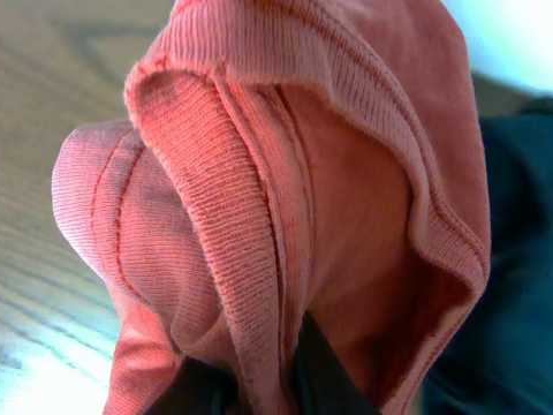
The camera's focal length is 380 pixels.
How far is pixel <513, 202> from where the picture was taken?
A: 26.2 cm B: 46.6 cm
Answer: A
between pixel <198, 198> and pixel <546, 172> which is further from camera
A: pixel <198, 198> B: pixel <546, 172>
Answer: B
Need to know if pixel <551, 297> is further from the camera than pixel <16, 67>.
A: Yes B: No
Answer: B
What's the distance to pixel <15, 317> from the camera position?
A: 25.8 cm B: 44.4 cm
Answer: A
